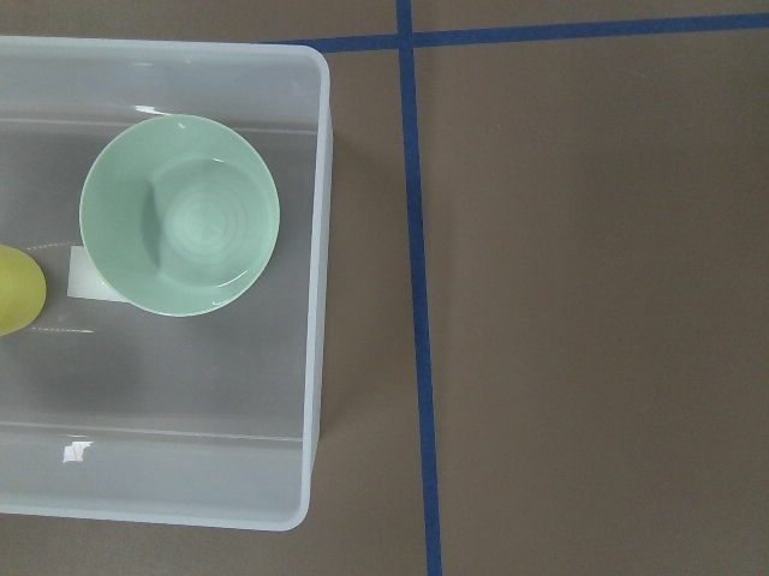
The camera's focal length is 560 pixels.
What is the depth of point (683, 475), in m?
0.371
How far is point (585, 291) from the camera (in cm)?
37.0
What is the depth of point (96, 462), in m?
0.344
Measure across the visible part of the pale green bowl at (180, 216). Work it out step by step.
True size ≈ 12.0 cm
Edge pixels: (179, 114), (179, 316)
Size in pixels = 316 - 114 = 202 px
